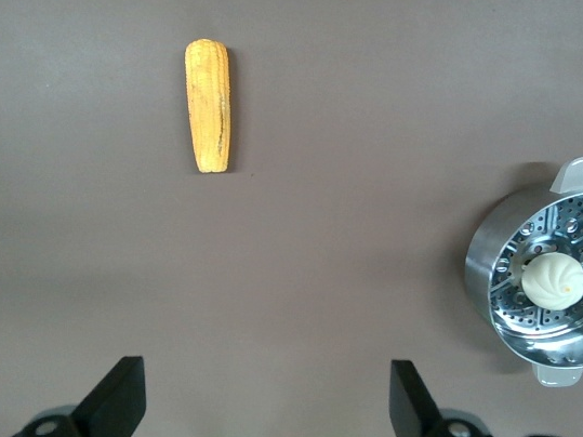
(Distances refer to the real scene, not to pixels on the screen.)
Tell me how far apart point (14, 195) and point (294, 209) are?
14.75 inches

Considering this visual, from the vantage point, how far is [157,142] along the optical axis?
54.3 centimetres

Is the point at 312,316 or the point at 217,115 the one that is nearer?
the point at 217,115

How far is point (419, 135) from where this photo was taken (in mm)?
542

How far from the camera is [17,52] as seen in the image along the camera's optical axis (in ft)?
1.687

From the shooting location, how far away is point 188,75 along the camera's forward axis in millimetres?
488

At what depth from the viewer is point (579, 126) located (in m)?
0.538

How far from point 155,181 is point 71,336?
0.271 meters

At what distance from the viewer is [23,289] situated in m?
0.596

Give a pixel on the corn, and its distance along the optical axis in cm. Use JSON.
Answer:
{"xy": [209, 105], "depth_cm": 49.0}

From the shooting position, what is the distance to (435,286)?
0.597 metres

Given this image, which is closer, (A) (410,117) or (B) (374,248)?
(A) (410,117)

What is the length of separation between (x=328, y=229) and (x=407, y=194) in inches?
4.60

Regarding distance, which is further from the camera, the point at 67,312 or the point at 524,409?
the point at 524,409

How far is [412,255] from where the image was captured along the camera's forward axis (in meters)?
0.584

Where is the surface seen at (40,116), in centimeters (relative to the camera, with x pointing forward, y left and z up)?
(53.4, 32.0, 13.0)

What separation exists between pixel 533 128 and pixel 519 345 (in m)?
0.300

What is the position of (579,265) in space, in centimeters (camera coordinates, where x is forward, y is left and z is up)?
(54.9, -38.6, -6.3)
